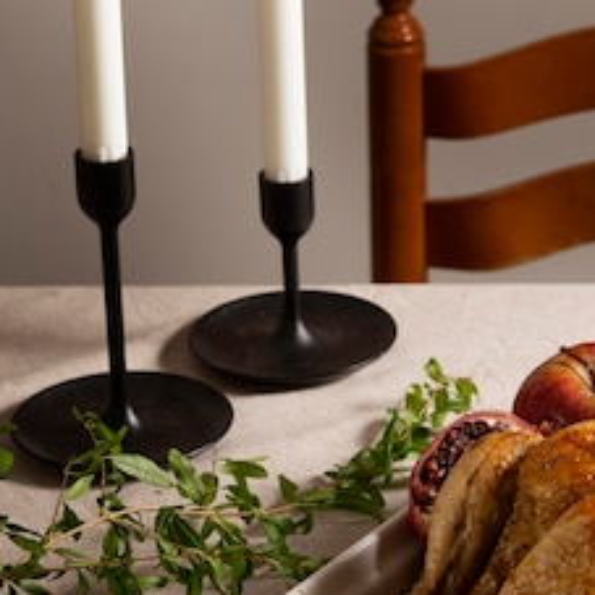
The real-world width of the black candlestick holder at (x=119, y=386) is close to 0.11 m.
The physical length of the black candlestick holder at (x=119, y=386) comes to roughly 0.16 m.
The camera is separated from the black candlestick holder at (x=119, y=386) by 1.73 m.
